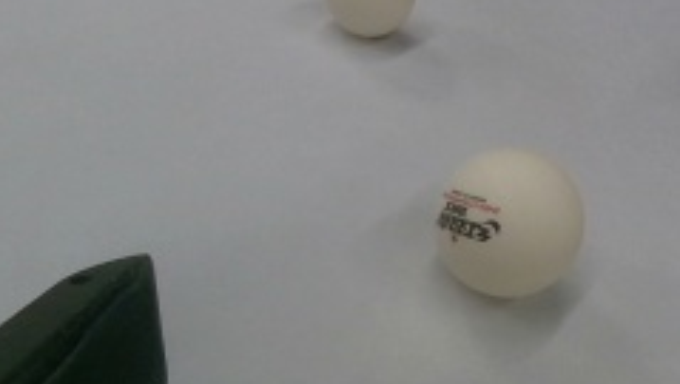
Q1. How far away from the viewer does the spot at (428, 294) sit (meters)?
A1. The spot at (428, 294) sits about 0.171 meters away.

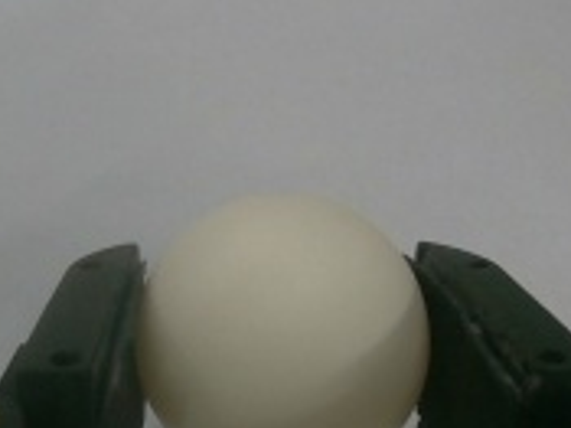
Q2. How far away from the viewer does the spot at (373, 8) sit (meters)?
A2. The spot at (373, 8) sits about 0.229 meters away.

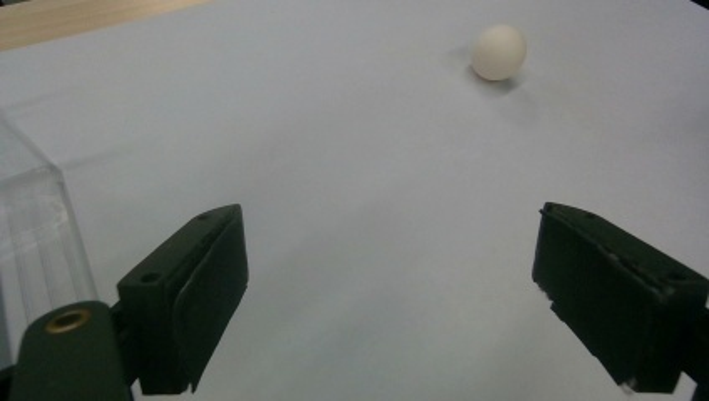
Q3. How far away from the viewer does the spot at (39, 122) sit (meters)?
A3. The spot at (39, 122) sits about 0.224 meters away.

